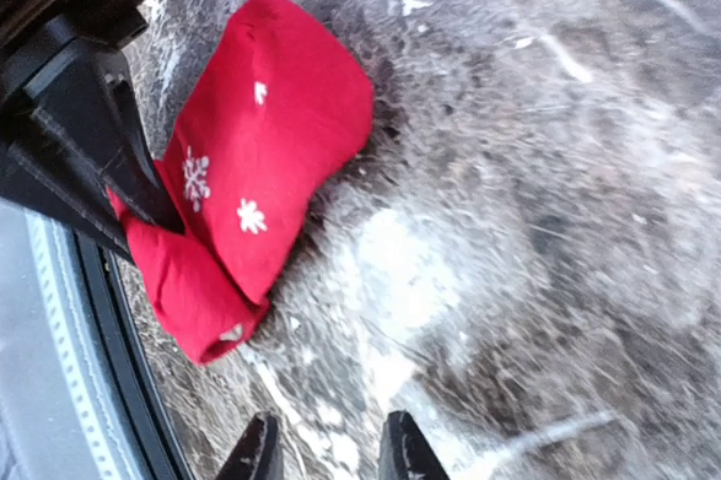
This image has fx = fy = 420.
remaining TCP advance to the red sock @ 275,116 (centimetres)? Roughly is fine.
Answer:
7 centimetres more.
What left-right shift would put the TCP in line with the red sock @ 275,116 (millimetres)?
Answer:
Around 16 millimetres left.
